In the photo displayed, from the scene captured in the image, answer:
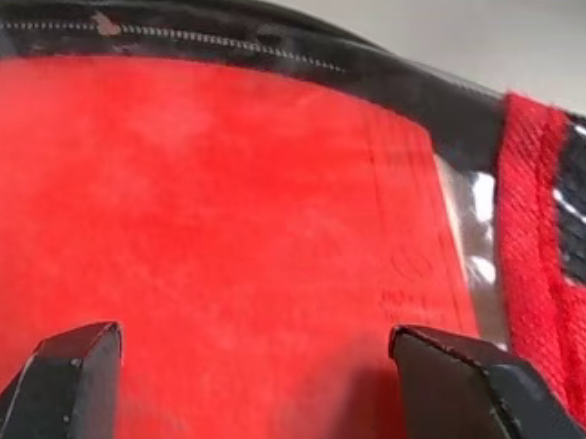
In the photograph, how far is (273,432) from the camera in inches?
4.08

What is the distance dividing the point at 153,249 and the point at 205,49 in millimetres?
61

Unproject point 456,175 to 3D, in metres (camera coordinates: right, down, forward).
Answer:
(0.032, -0.008, 0.148)

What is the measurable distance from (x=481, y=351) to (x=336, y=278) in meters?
0.040

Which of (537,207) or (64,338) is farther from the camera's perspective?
(537,207)

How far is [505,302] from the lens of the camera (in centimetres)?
12.6

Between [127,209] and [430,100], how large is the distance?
7.2 centimetres

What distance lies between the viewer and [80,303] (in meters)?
0.115

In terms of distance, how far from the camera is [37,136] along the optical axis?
14.1 cm

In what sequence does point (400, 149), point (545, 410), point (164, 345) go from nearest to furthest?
1. point (545, 410)
2. point (164, 345)
3. point (400, 149)

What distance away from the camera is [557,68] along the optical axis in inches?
8.10

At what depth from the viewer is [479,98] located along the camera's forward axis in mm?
158

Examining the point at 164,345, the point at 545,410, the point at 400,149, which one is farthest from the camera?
the point at 400,149

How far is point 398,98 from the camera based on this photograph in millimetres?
165

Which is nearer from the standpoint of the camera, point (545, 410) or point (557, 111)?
point (545, 410)

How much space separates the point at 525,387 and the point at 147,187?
8.2cm

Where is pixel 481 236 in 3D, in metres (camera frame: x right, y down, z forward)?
(0.034, 0.003, 0.137)

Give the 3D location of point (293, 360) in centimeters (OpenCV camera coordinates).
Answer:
(0.0, 2.2, 11.4)

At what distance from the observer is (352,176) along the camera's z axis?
0.479ft

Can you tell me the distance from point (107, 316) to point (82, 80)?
0.063 m

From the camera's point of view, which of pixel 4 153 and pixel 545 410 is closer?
pixel 545 410

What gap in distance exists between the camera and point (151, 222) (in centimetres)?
13.0

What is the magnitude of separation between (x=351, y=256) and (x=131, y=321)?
0.041 meters
